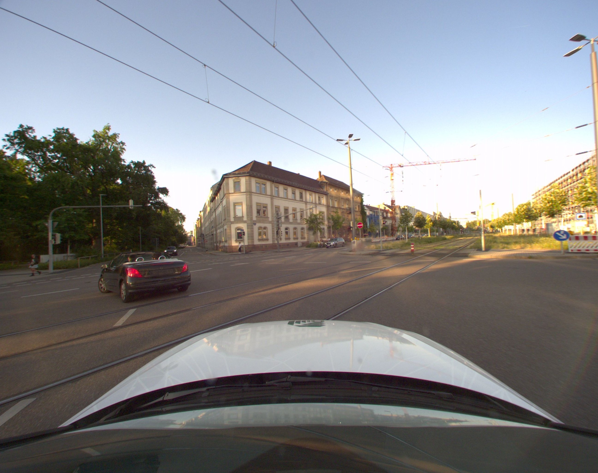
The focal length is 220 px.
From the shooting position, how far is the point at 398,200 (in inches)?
3063

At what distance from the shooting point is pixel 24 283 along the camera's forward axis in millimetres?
13336

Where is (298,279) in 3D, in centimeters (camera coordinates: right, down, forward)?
(-17, 165, 853)

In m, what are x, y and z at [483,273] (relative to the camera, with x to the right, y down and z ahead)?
(6.28, 1.33, 7.80)

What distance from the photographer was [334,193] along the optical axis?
5741cm

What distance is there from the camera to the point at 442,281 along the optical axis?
680 cm

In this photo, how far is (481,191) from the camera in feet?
54.7

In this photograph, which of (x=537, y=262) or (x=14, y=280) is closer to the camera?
(x=537, y=262)

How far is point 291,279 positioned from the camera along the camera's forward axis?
27.2 ft

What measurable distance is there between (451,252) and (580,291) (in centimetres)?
1176

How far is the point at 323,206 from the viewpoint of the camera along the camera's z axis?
52.8 metres

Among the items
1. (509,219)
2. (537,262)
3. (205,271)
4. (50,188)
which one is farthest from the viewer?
(509,219)

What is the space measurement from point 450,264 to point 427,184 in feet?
37.5

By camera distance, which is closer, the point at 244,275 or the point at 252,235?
the point at 244,275

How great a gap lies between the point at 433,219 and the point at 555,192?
25.3 metres

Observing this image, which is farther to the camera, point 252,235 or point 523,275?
point 252,235

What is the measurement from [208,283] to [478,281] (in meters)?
9.01

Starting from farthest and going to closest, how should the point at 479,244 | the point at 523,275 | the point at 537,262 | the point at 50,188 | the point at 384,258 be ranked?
1. the point at 50,188
2. the point at 479,244
3. the point at 384,258
4. the point at 537,262
5. the point at 523,275

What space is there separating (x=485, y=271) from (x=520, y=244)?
45.1 feet

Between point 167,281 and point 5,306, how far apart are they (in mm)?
4995

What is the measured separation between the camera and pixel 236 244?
3545 centimetres

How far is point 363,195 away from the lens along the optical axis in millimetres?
70422

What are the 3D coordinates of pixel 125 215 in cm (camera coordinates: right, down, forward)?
(-2861, -318, 3595)
